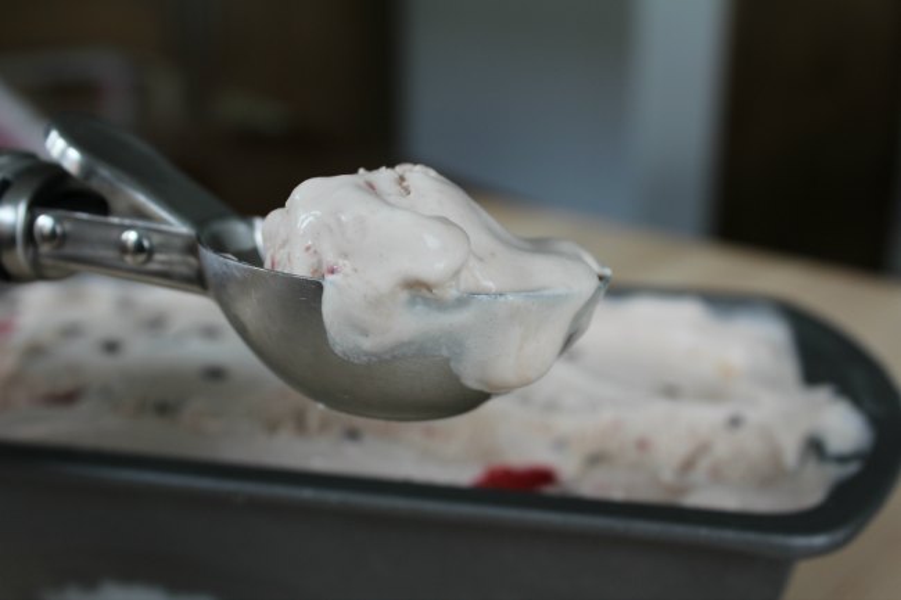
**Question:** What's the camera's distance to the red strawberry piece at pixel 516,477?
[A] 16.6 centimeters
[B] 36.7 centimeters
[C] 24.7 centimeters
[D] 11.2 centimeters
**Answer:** [B] 36.7 centimeters

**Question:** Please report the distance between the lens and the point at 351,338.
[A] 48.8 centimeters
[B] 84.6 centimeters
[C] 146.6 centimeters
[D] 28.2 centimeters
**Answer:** [D] 28.2 centimeters

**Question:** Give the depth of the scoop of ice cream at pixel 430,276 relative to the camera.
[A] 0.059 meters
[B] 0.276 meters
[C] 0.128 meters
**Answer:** [B] 0.276 meters

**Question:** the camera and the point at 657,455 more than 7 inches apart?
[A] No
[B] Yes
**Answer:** [B] Yes

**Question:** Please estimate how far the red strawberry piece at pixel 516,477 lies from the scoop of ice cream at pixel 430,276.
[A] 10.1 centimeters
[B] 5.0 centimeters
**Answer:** [A] 10.1 centimeters

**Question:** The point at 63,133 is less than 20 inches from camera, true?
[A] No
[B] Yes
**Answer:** [B] Yes

